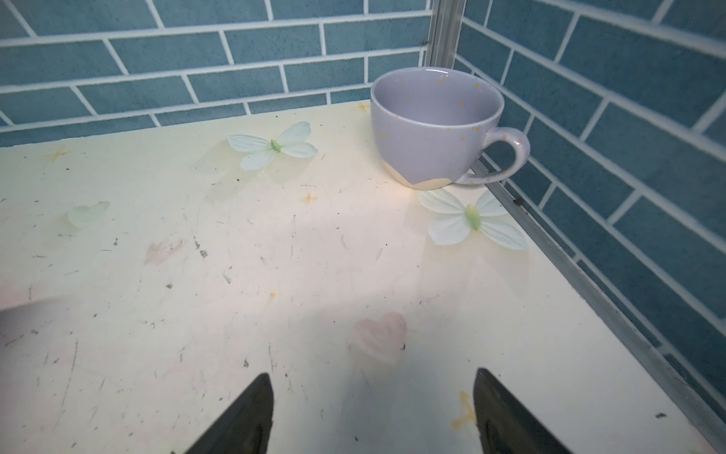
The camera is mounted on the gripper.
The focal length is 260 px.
[request] will need to grip the lavender cup at pixel (437, 109), how wide is it
In mm, please. Digits only.
[reply] 103
